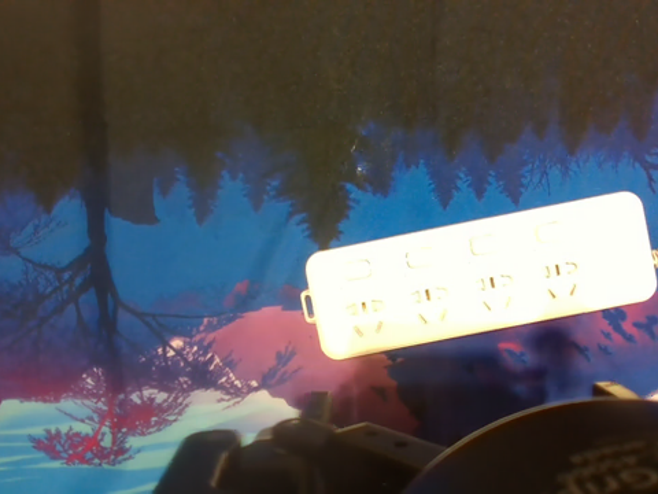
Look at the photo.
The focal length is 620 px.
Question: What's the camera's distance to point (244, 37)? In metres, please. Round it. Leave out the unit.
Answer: 0.43

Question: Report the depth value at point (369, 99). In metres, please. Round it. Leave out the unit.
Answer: 0.42

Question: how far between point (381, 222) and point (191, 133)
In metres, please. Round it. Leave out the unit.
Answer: 0.14

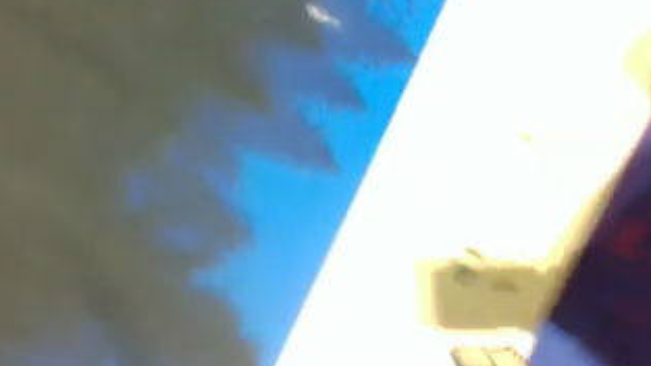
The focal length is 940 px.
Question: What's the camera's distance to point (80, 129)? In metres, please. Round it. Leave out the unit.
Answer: 0.34

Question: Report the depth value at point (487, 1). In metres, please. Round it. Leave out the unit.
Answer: 0.30

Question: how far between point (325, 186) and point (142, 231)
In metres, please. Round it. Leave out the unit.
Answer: 0.07

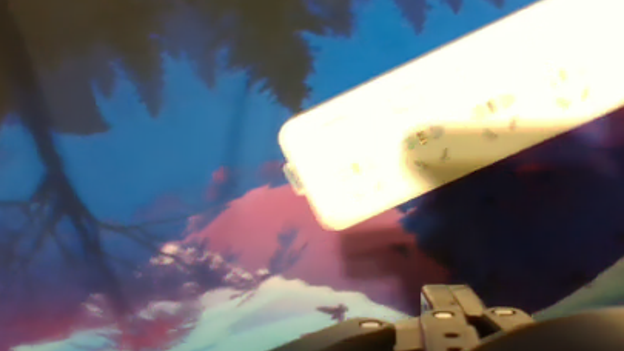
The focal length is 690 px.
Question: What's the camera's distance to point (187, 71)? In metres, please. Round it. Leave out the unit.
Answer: 0.42

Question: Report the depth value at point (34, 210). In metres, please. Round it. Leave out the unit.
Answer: 0.45

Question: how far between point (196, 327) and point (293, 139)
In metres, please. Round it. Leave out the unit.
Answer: 0.15

